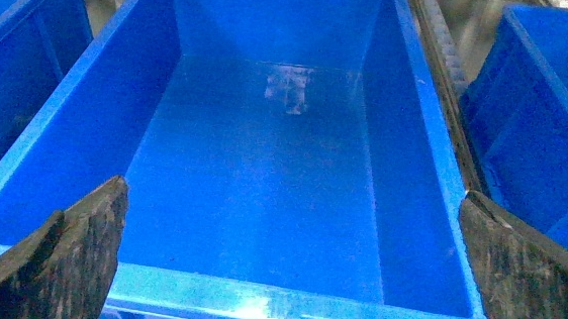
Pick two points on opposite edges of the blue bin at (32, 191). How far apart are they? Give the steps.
True span: about 35.2 cm
Edges: (8, 150), (452, 150)
Span in pixels = 452 - 8 = 444 px
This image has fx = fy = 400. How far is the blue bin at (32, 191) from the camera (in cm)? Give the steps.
Depth = focal length * true span / span in pixels = 400 * 35.2 / 444 = 31.7 cm
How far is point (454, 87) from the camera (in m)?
0.57
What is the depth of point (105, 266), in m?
0.08
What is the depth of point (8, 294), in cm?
6.5
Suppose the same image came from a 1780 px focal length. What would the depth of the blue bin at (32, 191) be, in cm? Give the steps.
Depth = focal length * true span / span in pixels = 1780 * 35.2 / 444 = 141.1 cm
